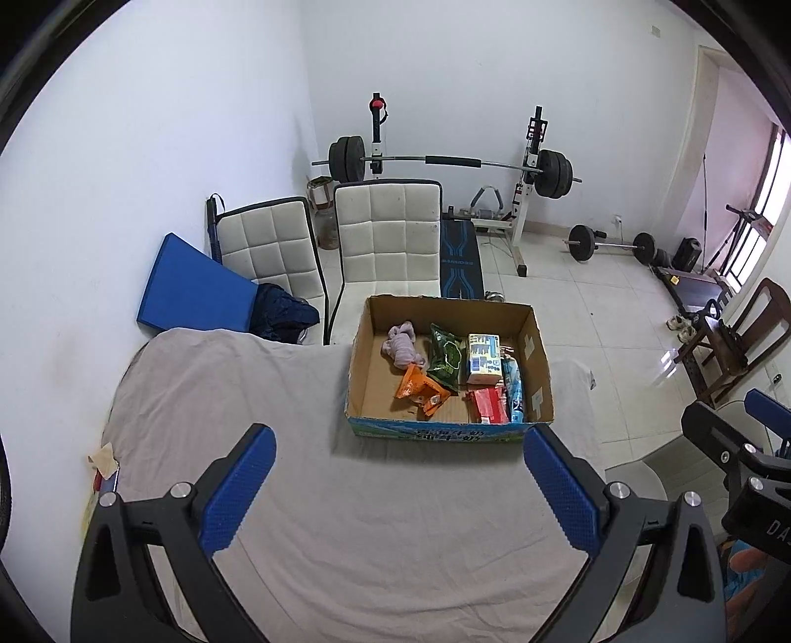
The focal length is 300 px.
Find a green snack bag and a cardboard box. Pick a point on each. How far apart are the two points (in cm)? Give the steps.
Green snack bag: pixel (446, 346), depth ≈ 61.8 cm
Cardboard box: pixel (374, 371), depth ≈ 64.1 cm
Gap across the image ≈ 15.7 cm
Depth gap = 64.1 - 61.8 = 2.3 cm
Distance = √(gap across the image² + depth gap²) = √(15.7² + 2.3²) = 15.9 cm
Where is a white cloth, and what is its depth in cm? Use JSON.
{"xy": [361, 539], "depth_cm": 42.1}
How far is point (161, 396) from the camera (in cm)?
57.3
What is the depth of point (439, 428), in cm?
46.8
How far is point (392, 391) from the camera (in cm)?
61.1
